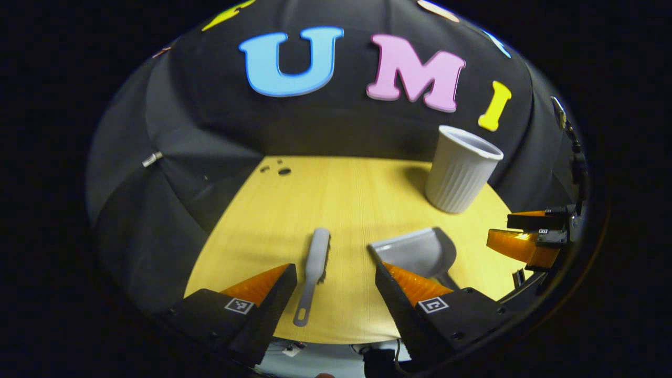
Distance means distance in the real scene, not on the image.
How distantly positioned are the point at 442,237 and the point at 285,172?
2.131 feet

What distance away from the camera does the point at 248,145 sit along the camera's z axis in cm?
63.9

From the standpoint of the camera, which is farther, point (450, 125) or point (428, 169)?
point (428, 169)

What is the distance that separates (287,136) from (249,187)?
284 mm

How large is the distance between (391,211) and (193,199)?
0.80 m

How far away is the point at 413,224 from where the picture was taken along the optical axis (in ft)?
1.51

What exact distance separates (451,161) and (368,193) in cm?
30.6

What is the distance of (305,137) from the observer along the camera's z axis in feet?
2.10

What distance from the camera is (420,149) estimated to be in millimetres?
642

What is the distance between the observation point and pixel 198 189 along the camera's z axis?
556mm

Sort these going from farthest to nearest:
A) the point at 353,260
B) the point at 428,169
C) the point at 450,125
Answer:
the point at 428,169, the point at 450,125, the point at 353,260

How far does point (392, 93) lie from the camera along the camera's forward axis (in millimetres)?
431

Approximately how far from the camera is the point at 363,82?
16.36 inches

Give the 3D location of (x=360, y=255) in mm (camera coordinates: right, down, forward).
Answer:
(62, 178, 384)

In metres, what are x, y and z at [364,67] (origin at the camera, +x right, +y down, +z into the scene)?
(0.087, -0.427, 0.370)

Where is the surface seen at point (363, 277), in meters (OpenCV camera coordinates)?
(0.063, 0.221, 0.336)

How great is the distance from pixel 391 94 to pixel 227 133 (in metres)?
0.65

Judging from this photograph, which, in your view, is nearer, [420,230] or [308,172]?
[420,230]

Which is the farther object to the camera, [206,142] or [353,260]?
[206,142]

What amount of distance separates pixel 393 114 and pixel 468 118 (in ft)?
1.06

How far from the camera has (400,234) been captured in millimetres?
435

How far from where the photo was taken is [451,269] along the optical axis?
1.061 feet

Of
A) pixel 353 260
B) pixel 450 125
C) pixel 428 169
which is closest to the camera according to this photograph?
pixel 353 260
